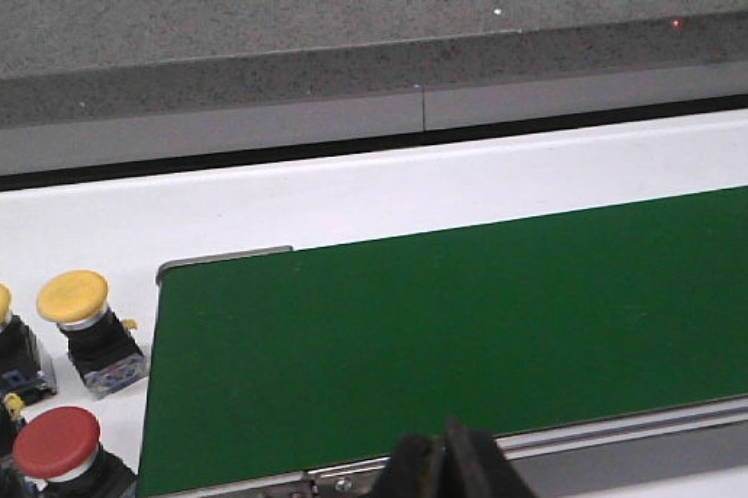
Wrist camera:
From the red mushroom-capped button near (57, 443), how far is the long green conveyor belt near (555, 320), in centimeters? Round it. 25
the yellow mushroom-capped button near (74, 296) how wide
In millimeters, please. 38
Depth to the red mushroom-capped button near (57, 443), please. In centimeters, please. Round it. 34
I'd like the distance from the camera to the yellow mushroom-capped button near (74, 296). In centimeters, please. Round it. 40
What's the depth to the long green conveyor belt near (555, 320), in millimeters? 389
